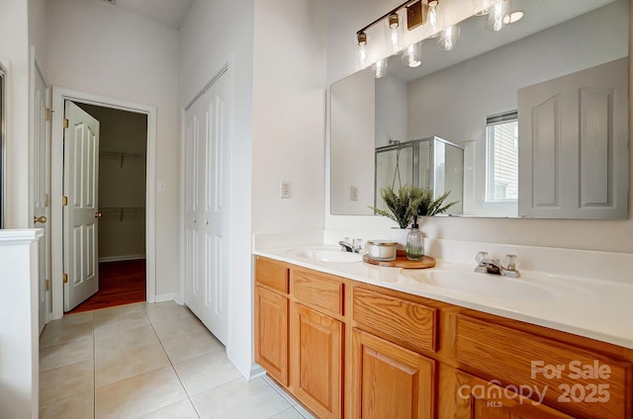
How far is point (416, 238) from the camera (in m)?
1.267
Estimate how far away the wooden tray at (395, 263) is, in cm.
122.1
